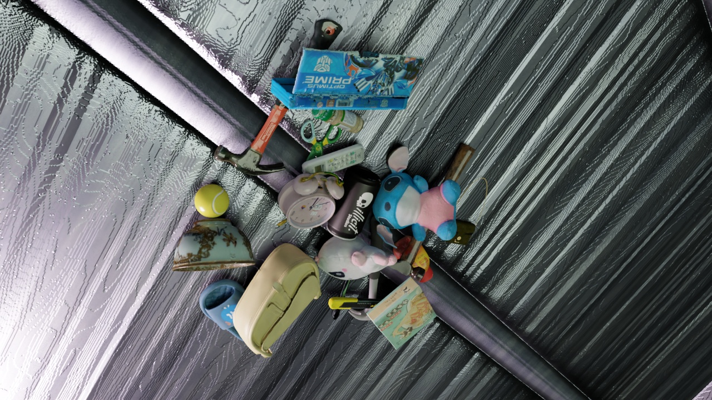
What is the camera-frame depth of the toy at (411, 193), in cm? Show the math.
Edge pixels: (405, 146), (405, 228)
Actual size parallel to the image plane: about 17.8 cm
Size in the image = 228 - 146 = 82 px
Focal length: about 510 px
Depth = focal length * actual size / size in the image = 510 * 17.8 / 82 = 110.7 cm
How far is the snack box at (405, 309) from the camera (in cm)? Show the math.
Edge pixels: (380, 331), (424, 294)
Actual size parallel to the image plane: about 14.7 cm
Size in the image = sqrt((424 - 380)^2 + (331 - 294)^2) = 57 px
Depth = focal length * actual size / size in the image = 510 * 14.7 / 57 = 131.5 cm
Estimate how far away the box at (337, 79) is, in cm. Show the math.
Edge pixels: (273, 78), (416, 80)
Actual size parallel to the image plane: about 25.6 cm
Size in the image = sqrt((416 - 273)^2 + (80 - 78)^2) = 143 px
Depth = focal length * actual size / size in the image = 510 * 25.6 / 143 = 91.3 cm
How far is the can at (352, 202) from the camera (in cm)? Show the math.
Edge pixels: (366, 168), (340, 238)
Actual size parallel to the image plane: about 16.1 cm
Size in the image = sqrt((366 - 340)^2 + (238 - 168)^2) = 75 px
Depth = focal length * actual size / size in the image = 510 * 16.1 / 75 = 109.5 cm
